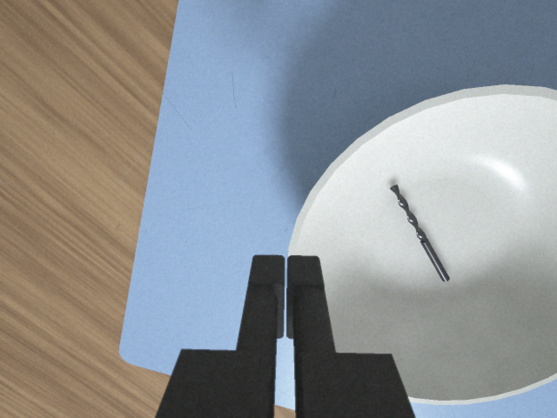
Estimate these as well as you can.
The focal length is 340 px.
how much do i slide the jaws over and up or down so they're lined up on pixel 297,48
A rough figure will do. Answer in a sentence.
Aiming the tool tip at pixel 297,48 without moving forward requires 0.00 m right and 0.08 m up.

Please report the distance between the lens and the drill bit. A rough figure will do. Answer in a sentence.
Seen from the camera, the drill bit lies at a depth of 0.17 m.

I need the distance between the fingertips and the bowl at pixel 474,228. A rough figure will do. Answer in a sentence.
From the fingertips, the distance to the bowl comes to 0.11 m.

